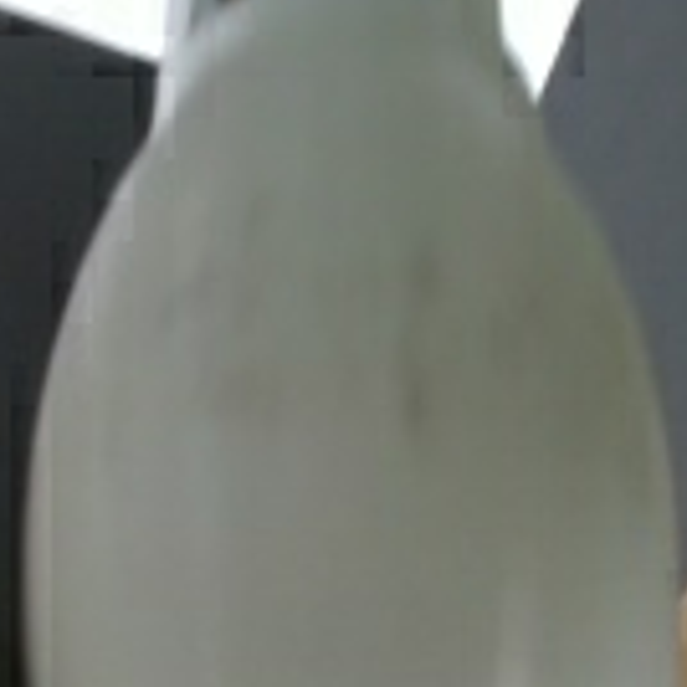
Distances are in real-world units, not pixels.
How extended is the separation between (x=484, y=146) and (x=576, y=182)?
7.70 inches

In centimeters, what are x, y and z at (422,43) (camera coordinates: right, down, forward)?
(0.7, -1.5, 7.0)

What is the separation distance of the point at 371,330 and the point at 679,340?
0.847 feet

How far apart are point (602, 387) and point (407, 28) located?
0.94 inches

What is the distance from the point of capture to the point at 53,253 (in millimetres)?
256

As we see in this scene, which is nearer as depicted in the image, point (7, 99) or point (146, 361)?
point (146, 361)

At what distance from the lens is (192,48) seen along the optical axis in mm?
78

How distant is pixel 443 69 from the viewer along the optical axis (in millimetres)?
69

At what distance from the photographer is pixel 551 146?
24.3cm

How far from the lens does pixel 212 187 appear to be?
6.3cm

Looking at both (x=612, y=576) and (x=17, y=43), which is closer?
(x=612, y=576)

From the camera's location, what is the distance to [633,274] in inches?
10.69

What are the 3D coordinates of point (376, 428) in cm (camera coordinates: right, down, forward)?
(0.2, 0.3, 5.6)

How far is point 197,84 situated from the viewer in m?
0.071

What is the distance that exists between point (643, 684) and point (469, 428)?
0.019 meters

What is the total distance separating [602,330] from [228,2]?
0.040 metres

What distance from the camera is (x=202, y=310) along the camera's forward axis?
5.9 centimetres

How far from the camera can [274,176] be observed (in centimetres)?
6.2

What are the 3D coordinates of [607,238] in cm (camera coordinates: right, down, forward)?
(8.4, -1.9, 26.3)

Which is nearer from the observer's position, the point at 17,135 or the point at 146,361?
the point at 146,361
